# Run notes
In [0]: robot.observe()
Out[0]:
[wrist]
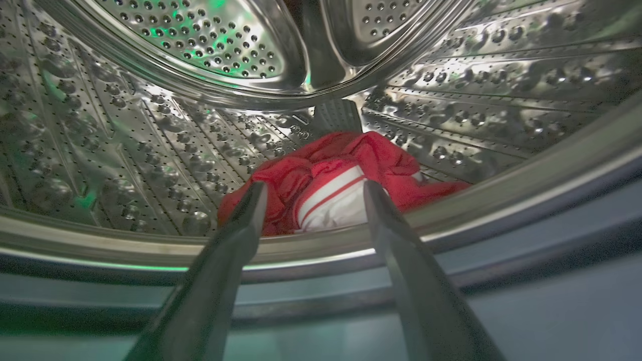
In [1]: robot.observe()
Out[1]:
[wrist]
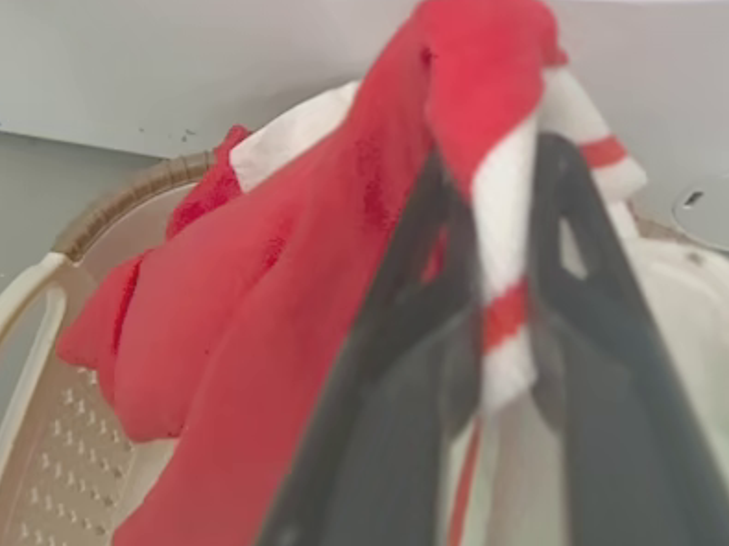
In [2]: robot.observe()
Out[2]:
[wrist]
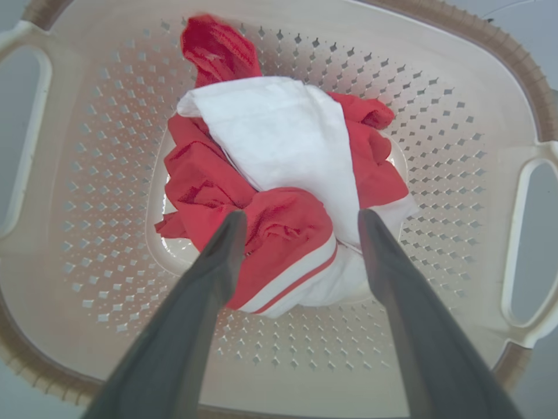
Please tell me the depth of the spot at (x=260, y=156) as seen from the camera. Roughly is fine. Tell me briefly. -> I'd say 19 centimeters.
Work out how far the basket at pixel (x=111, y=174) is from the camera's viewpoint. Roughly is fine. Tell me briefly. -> Roughly 22 centimeters.
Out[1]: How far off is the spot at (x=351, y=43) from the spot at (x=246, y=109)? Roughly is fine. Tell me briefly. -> Looks like 9 centimeters.
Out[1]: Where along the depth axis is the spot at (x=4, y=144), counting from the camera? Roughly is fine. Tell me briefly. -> Roughly 56 centimeters.
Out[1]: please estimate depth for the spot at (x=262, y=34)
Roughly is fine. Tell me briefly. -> About 40 centimeters from the camera.
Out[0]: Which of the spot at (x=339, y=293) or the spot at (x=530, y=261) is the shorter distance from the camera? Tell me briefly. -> The nearer one is the spot at (x=530, y=261).
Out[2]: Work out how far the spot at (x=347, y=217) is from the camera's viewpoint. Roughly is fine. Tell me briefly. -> Estimated at 20 centimeters.
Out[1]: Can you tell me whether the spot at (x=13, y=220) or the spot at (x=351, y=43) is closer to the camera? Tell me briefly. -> The spot at (x=351, y=43) sits closer.
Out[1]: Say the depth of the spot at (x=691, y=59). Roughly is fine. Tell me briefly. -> Somewhere near 35 centimeters.
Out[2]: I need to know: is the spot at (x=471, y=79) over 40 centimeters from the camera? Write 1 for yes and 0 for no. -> 0
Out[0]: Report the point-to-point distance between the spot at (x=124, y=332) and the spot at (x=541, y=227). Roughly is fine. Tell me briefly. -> About 20 centimeters.
